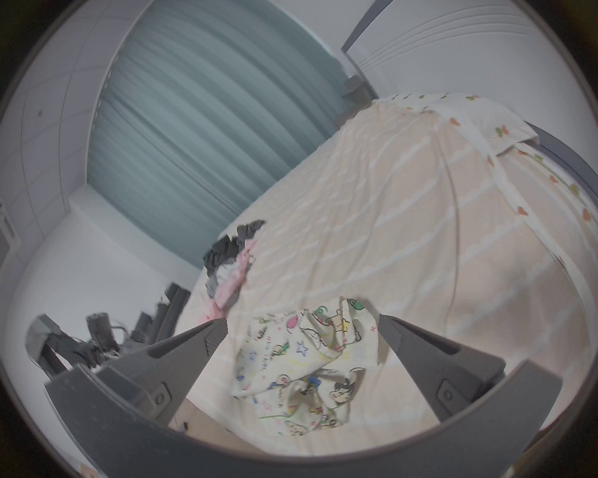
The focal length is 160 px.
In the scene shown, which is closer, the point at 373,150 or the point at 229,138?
the point at 373,150

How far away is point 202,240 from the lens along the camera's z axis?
7.034 ft

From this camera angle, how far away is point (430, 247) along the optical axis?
20.6 centimetres

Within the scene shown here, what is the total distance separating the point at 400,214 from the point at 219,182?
1750 mm

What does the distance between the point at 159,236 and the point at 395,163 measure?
3.031 meters

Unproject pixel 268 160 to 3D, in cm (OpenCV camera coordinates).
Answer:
(-29.0, -74.7, 141.5)

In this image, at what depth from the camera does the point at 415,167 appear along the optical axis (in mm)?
249

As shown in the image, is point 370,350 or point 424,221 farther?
point 424,221

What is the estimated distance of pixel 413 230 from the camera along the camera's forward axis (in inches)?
9.36

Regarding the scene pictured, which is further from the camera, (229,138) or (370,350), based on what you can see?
(229,138)

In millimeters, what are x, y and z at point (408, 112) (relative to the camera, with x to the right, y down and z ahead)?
(296, -341, 309)

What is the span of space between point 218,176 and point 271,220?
1.134m

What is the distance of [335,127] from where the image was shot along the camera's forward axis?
1277mm

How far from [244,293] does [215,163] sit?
1442mm

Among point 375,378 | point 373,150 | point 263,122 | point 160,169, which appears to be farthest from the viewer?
point 160,169

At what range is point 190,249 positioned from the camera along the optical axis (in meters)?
2.278

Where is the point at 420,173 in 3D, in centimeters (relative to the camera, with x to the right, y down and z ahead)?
(22.5, -12.2, 24.1)

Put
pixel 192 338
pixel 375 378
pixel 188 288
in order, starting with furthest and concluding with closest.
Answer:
pixel 188 288
pixel 375 378
pixel 192 338

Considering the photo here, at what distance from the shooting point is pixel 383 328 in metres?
0.081

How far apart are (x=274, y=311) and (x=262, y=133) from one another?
1.437 meters

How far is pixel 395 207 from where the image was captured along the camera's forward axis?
276 millimetres

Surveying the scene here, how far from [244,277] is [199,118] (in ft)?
4.986

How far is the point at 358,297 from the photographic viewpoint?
0.261 metres
